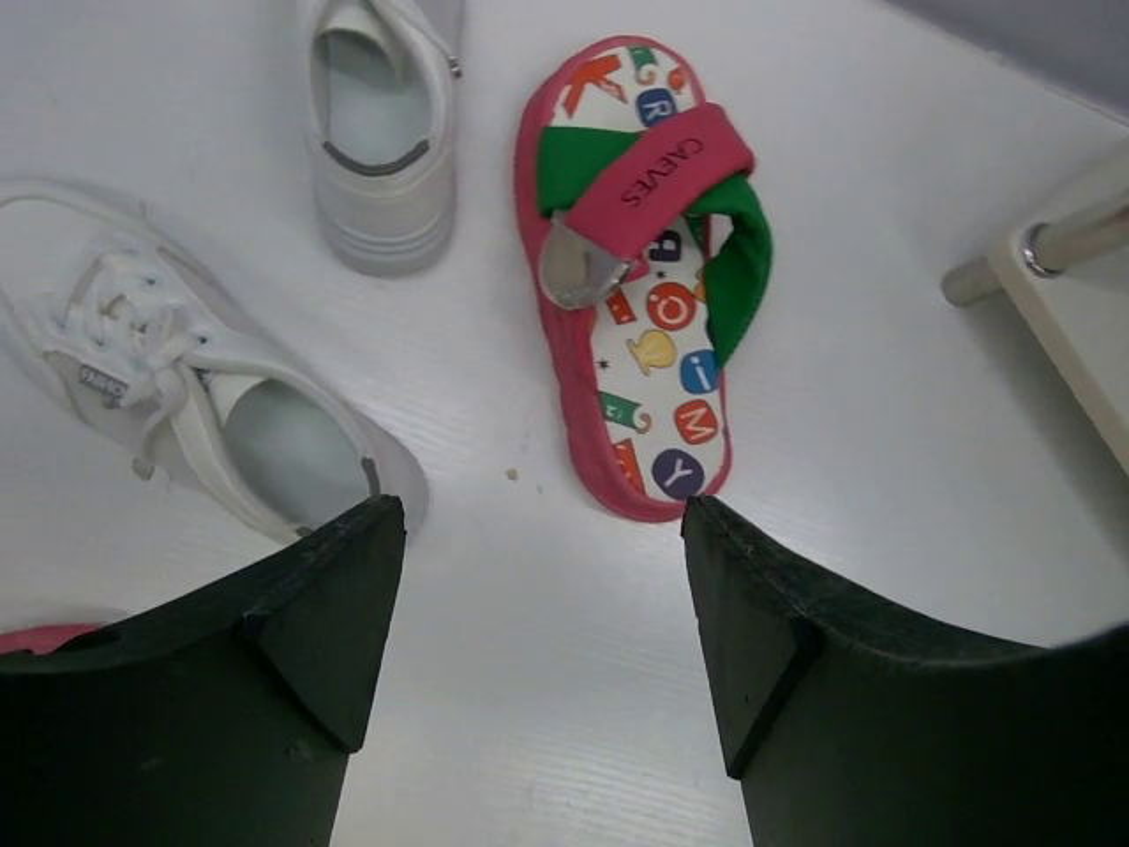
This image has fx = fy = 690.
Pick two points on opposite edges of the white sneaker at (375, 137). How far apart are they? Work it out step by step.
Real span ≈ 6.4 cm
Edge pixels: (307, 137), (454, 137)
Span in the image = 454 - 307 = 147 px
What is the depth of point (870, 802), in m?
0.065
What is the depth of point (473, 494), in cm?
36.2
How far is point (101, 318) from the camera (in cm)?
28.0
